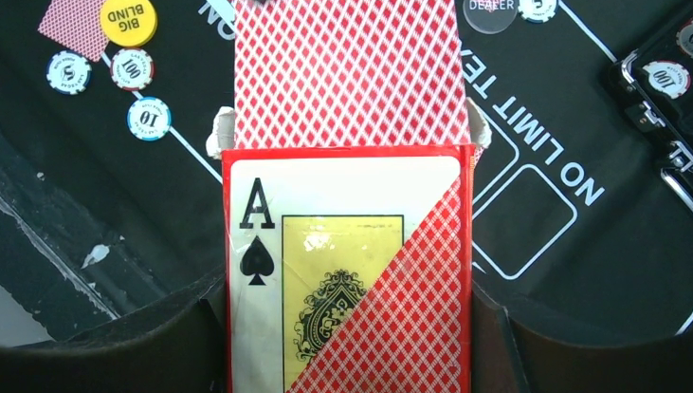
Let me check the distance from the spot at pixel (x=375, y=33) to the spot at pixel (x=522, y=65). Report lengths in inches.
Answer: 12.8
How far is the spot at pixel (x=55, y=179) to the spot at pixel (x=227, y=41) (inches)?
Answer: 8.0
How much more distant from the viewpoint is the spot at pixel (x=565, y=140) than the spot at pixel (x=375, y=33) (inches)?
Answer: 10.8
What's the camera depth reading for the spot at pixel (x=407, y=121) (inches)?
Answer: 4.2
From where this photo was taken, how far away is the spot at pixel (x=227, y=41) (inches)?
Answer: 15.1
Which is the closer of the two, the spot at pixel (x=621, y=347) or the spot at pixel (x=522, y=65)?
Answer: spot at pixel (x=621, y=347)
